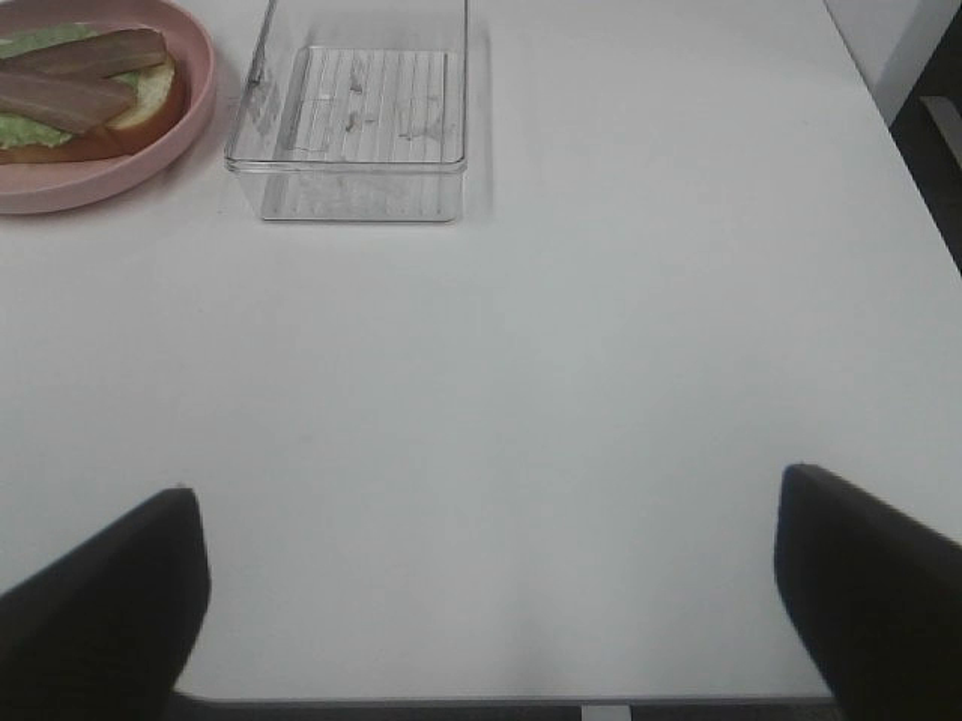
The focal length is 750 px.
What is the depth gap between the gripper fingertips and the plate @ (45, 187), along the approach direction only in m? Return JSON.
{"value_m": 0.328}
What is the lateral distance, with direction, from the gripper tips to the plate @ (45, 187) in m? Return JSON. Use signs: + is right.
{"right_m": -0.236}
